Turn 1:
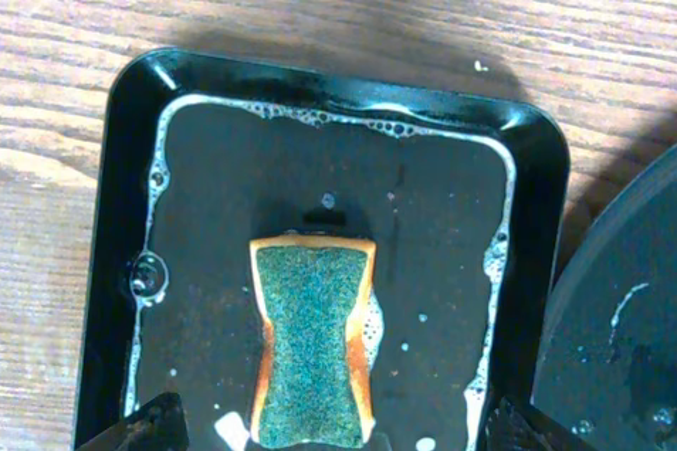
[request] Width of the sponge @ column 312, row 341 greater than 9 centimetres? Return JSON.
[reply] {"result": false}
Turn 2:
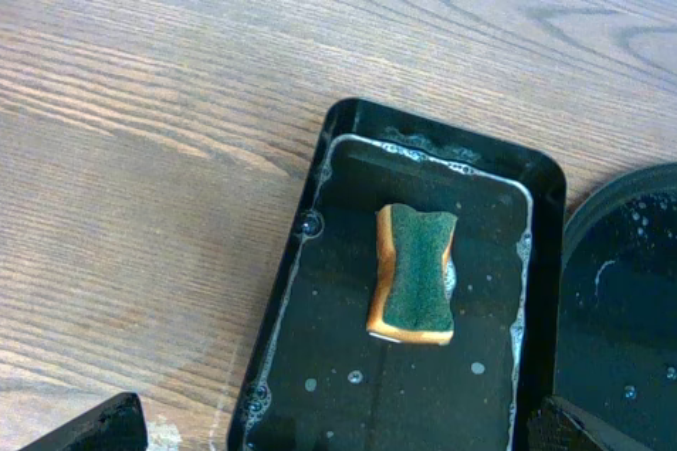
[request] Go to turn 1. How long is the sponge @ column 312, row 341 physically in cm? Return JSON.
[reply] {"result_cm": 9}
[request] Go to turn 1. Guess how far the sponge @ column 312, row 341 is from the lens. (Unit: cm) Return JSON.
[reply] {"result_cm": 19}
